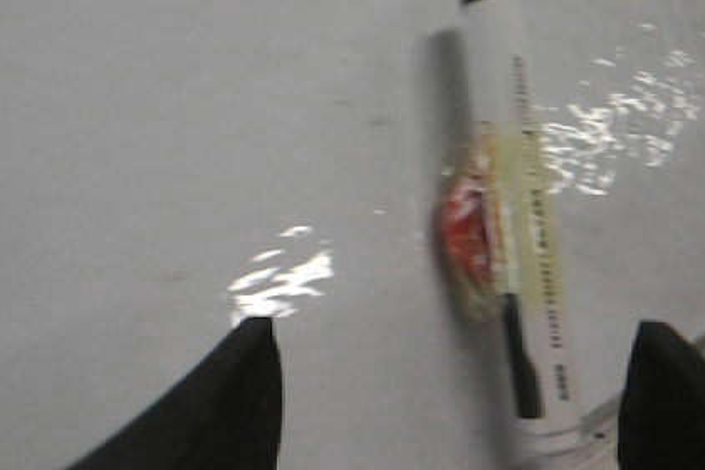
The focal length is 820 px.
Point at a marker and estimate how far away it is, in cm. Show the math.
Location: (519, 229)
Edges: (490, 257), (555, 248)
Apparent size = √((555 - 490)² + (257 - 248)²) = 66 px
True size ≈ 1.5 cm
Depth = focal length · true size / apparent size = 820 · 1.5 / 66 = 18.6 cm
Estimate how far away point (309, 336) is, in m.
0.191
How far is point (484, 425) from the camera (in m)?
0.208
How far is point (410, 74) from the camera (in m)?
0.215
